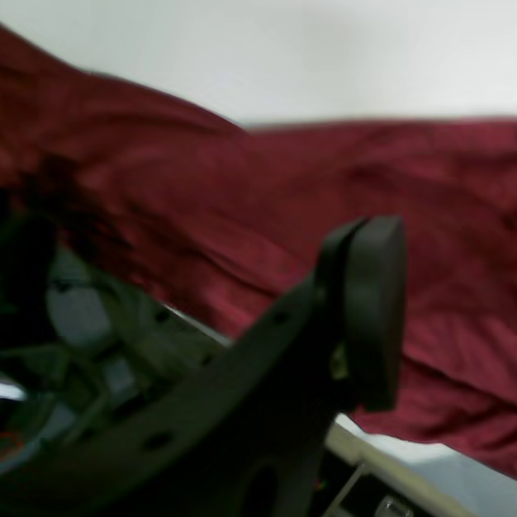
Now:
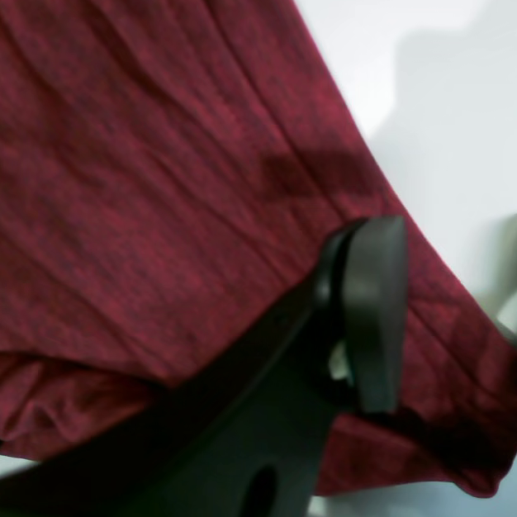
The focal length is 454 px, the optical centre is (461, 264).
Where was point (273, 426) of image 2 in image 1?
on the gripper
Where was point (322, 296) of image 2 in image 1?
on the gripper
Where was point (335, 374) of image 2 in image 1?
on the gripper
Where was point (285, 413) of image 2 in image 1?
on the gripper
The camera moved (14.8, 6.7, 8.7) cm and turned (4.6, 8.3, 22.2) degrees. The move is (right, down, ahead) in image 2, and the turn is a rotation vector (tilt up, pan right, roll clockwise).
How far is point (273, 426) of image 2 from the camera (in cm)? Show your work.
Match in image 1: it moves with the camera, so can't triangulate
Estimated depth ≈ 7.0 cm
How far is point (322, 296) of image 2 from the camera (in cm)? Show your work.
Match in image 1: it moves with the camera, so can't triangulate
Estimated depth ≈ 8.2 cm
